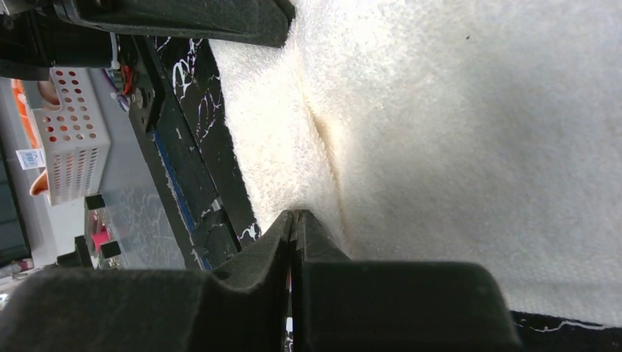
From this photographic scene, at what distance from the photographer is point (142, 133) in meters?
0.347

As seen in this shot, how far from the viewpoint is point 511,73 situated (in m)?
0.081

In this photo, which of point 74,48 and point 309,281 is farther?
point 74,48

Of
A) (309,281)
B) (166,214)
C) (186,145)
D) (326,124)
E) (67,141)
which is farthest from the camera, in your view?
(67,141)

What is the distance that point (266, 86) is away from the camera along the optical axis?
14.4cm

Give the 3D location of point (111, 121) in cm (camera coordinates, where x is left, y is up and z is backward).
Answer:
(28.6, 8.3, -45.1)

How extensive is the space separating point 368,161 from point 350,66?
0.113 ft

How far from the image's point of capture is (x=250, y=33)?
0.419 ft

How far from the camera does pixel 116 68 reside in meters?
0.316

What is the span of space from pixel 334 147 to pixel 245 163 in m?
0.055

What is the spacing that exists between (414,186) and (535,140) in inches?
1.44

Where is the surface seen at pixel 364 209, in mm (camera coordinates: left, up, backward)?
(-20, -12, -123)

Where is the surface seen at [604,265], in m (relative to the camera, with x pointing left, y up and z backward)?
(-0.070, -0.021, -0.076)

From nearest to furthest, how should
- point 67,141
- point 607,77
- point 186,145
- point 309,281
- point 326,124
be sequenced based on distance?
point 309,281
point 607,77
point 326,124
point 186,145
point 67,141

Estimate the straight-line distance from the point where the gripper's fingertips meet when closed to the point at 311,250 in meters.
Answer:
0.058

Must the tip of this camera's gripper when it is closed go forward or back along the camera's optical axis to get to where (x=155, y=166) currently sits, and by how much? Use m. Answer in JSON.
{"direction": "forward", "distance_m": 0.187}

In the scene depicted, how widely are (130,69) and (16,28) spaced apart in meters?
0.085

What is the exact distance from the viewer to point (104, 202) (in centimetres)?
65.6

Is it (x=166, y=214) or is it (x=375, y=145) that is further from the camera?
(x=166, y=214)

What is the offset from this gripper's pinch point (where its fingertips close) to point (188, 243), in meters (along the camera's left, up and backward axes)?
(0.110, -0.045, -0.158)

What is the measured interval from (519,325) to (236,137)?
13.9 centimetres

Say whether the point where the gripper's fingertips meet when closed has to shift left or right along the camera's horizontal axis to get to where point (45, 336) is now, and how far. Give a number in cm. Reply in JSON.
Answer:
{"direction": "left", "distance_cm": 1.6}

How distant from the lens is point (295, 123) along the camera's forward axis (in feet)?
0.445

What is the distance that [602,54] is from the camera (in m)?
0.069

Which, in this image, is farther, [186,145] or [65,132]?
[65,132]

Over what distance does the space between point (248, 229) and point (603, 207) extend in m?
0.183

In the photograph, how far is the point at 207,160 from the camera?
24.0cm
